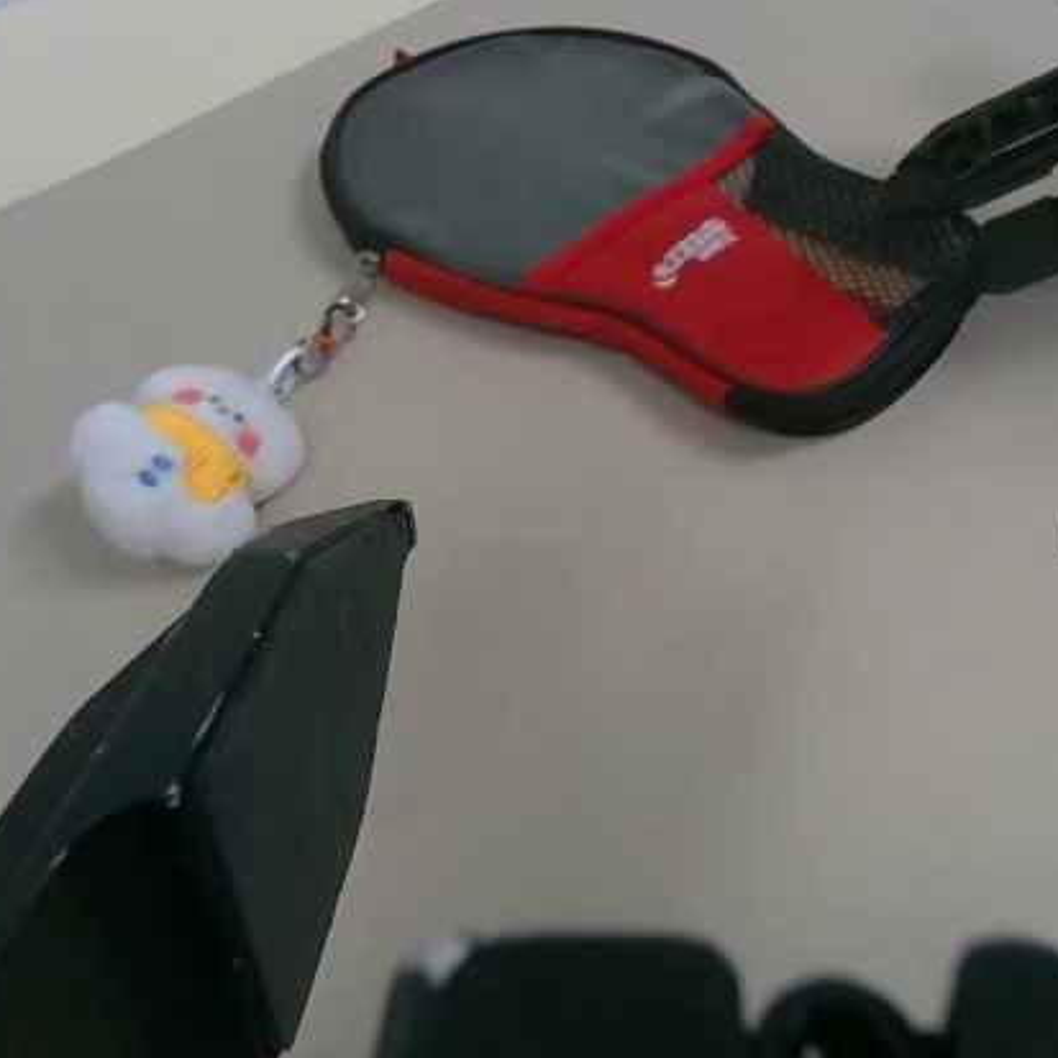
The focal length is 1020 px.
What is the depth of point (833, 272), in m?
0.327
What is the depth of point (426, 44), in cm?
45.7
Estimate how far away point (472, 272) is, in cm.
34.2
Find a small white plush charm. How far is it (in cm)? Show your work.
Pixel: (178, 464)
Opposite edges: (94, 518), (287, 413)
Apparent size = sqrt((287 - 94)^2 + (518 - 413)^2) = 220 px
Physical size: about 5.9 cm
Distance from the camera = focal length * physical size / apparent size = 1020 * 5.9 / 220 = 27.4 cm
